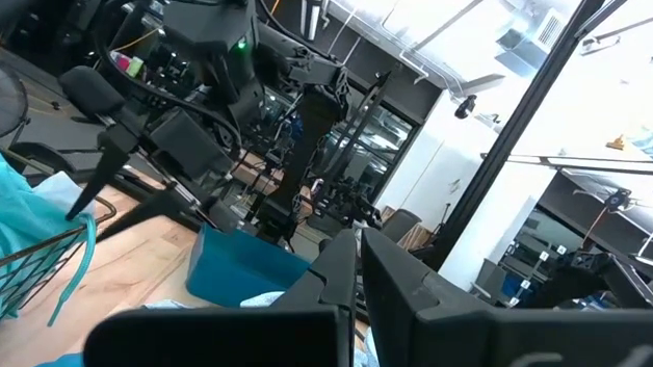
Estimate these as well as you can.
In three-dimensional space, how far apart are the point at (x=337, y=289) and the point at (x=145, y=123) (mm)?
Roughly 275 mm in a straight line.
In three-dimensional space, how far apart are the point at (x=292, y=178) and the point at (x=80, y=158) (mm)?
Roughly 3189 mm in a straight line.
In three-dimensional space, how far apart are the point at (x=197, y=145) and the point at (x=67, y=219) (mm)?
Roughly 134 mm in a straight line.
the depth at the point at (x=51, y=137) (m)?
The camera is 3.062 m from the point at (x=51, y=137).
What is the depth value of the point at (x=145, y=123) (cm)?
Its depth is about 28.2 cm.
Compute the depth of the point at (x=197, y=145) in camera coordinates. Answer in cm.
27.5 cm.
